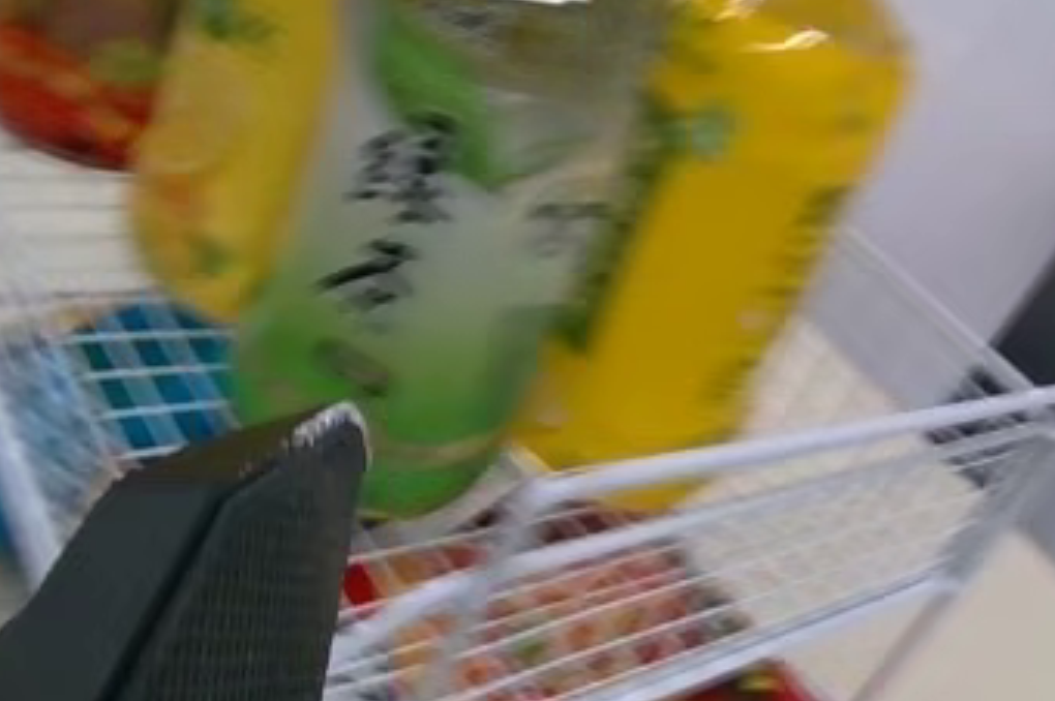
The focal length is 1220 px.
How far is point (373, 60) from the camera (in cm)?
21.2
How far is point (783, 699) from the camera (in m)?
0.301
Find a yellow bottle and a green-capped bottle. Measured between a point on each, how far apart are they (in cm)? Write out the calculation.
Yellow bottle: pixel (780, 88), depth ≈ 23.3 cm
Green-capped bottle: pixel (504, 13), depth ≈ 19.9 cm
Difference across the image ≈ 4.8 cm
Depth difference = 23.3 - 19.9 = 3.4 cm
Distance = sqrt(difference across the image^2 + depth difference^2) = sqrt(4.8^2 + 3.4^2) = 5.9 cm
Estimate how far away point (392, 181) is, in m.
0.214
